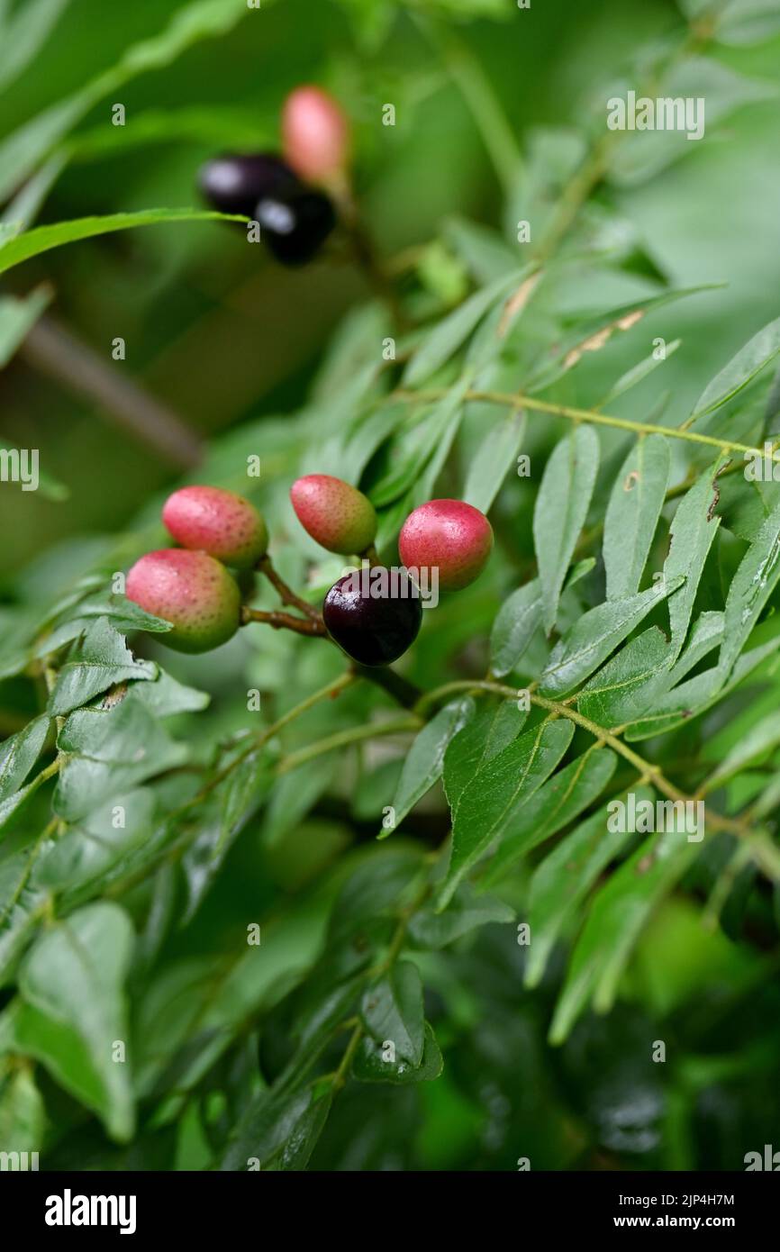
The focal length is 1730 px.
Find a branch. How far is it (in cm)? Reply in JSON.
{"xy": [111, 392], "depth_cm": 30.6}
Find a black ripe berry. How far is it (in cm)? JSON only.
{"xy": [244, 180], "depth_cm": 24.7}
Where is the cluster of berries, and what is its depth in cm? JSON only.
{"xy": [333, 527], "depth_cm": 18.0}
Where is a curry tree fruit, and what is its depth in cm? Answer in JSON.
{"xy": [186, 597], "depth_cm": 17.9}
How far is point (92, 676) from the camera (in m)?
0.17
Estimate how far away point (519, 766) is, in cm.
16.6
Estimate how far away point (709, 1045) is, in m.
0.23
